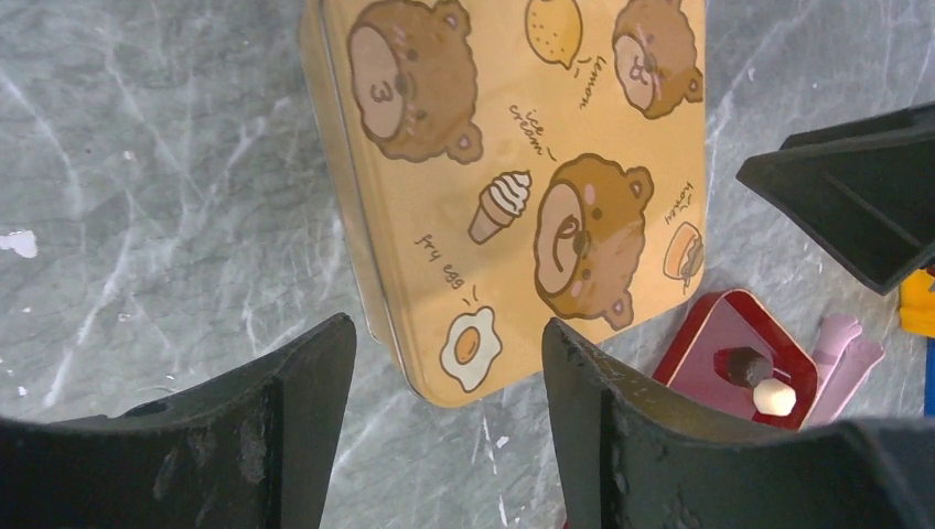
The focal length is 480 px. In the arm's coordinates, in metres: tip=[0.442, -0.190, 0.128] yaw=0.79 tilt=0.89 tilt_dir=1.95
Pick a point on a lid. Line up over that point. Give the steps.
Lid: at (511, 110)
Where the gripper would land: (404, 302)
Gap right in the image ≈ 0.046 m
Gap up in the image ≈ 0.078 m
Image right, in the arm's axes = (cos(yaw), sin(yaw)) = (cos(0.79), sin(0.79)) = (0.704, 0.710)
Image up, in the arm's axes = (-sin(yaw), cos(yaw)) = (-0.710, 0.704)
Move = gap right × image right + gap up × image up = 0.046 × (0.704, 0.710) + 0.078 × (-0.710, 0.704) = (-0.023, 0.088) m
New position = tip + move = (0.442, -0.190) + (-0.023, 0.088) = (0.419, -0.102) m
Length of the move = √((-0.023)² + 0.088²) = 0.091 m
Lined up to begin with (within 0.02 m)? 0.091 ≥ 0.02, so no
